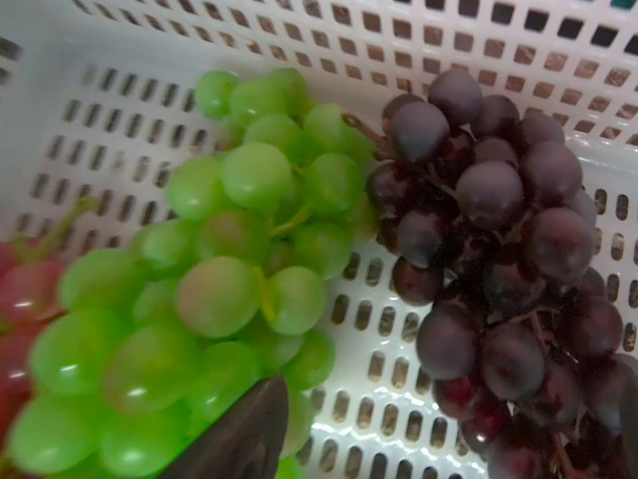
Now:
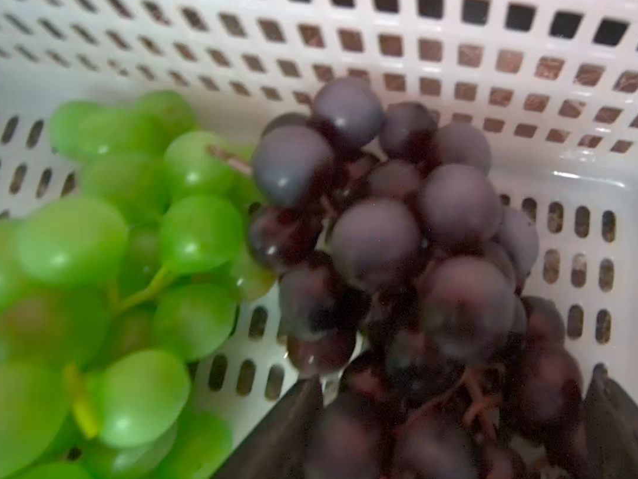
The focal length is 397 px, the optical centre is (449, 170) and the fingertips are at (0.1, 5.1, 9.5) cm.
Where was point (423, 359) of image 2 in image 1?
[514, 285]
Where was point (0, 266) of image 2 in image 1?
[200, 190]
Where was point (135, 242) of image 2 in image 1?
[289, 184]
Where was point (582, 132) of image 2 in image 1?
[632, 132]
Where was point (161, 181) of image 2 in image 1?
[301, 140]
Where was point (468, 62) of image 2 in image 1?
[550, 66]
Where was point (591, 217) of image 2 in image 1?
[630, 204]
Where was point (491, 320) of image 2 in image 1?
[577, 257]
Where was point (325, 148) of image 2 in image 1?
[445, 122]
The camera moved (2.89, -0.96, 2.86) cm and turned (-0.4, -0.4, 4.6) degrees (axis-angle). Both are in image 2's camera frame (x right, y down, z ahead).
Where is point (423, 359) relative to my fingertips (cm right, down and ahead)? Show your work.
Match in image 1: (514, 285)
Lens distortion: small
Without the rotation = (514, 285) rotated by (0.4, 0.4, -4.6) degrees = (526, 276)
Parallax in x = 526 - 423 = 103 px
Pixels from centre = 526 - 449 = 77 px
Depth = (focal length * move right - pixels from centre * move ahead) / parallax = (397 * 2.89 - 77 * 2.86) / 103 = (1147.33 - 220.22) / 103 = 927.11 / 103 = 9.0 cm
Right of the camera ~ -0.6 cm
Down from the camera ~ 4.0 cm
Offset = (right, down, depth) - fingertips = (-0.6, 4.0, 9.0) - (0.1, 5.1, 9.5) = (-0.7, -1.1, -0.5) cm
Is that point where the fingertips would close? maybe
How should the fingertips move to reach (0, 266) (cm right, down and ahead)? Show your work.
Match in image 1: (200, 190)
Lens distortion: small
Without the rotation = (200, 190) rotated by (0.4, 0.4, -4.6) degrees = (206, 207)
Parallax in x = 206 - 0 = 206 px
Pixels from centre = 206 - 449 = -243 px
Depth = (focal length * move right - pixels from centre * move ahead) / parallax = (397 * 2.89 - (-243) * 2.86) / 206 = (1147.33 - (-694.98)) / 206 = 1842.31 / 206 = 8.9 cm
Right of the camera ~ -10.1 cm
Down from the camera ~ 2.0 cm
Offset = (right, down, depth) - fingertips = (-10.1, 2.0, 8.9) - (0.1, 5.1, 9.5) = (-10.2, -3.1, -0.6) cm
Is that point where the fingertips would close? no
